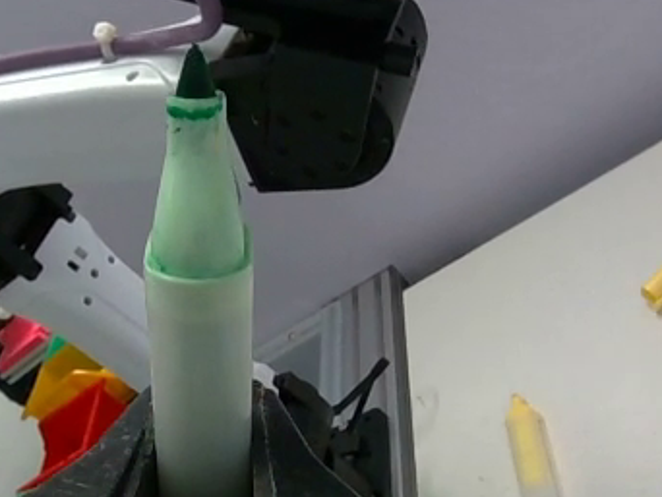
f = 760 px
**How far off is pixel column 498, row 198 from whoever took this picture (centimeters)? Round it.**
Approximately 78 centimetres.

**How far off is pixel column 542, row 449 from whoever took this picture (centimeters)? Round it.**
Approximately 54 centimetres.

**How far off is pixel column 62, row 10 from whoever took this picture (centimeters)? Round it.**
Approximately 65 centimetres.

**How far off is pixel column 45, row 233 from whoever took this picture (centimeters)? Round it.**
Approximately 44 centimetres.

